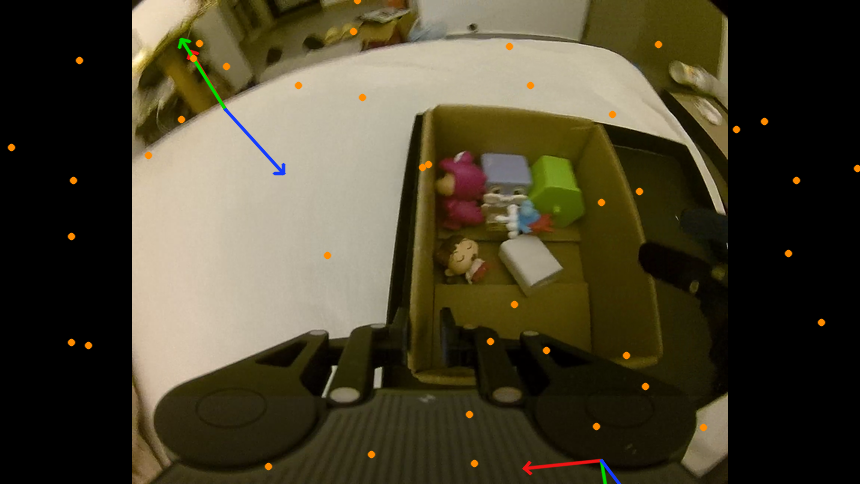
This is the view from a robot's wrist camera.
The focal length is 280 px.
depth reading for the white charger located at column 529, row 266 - 19.2 centimetres
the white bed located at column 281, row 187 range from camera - 29.5 centimetres
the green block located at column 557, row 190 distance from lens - 19.7 centimetres
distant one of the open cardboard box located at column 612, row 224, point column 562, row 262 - point column 562, row 262
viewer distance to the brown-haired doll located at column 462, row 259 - 20.0 centimetres
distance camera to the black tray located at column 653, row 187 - 24.2 centimetres
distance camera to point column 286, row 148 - 32.1 centimetres
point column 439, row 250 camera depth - 21.0 centimetres
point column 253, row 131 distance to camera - 35.2 centimetres
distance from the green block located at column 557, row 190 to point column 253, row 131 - 42.3 centimetres
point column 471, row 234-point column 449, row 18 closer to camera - point column 471, row 234
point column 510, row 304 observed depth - 20.0 centimetres
